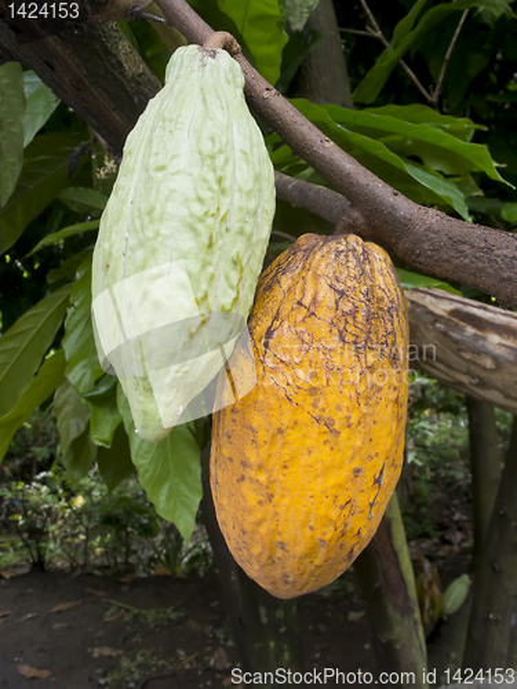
Which is nearest the camera out of the thin twig at column 447, row 59 and point column 179, row 381?
=> That's point column 179, row 381.
What's the camera's distance to the green leaf at column 382, row 155? (Unit: cm)
=> Looks like 46.4 centimetres.
I'm trying to tell which is farther from the camera, the pale green cacao pod at column 181, row 239 or the large green leaf at column 419, row 138.
=> That's the large green leaf.
Depth to the yellow cacao pod at column 313, row 414, please. (Unit: cm)
=> Estimated at 34.7 centimetres.
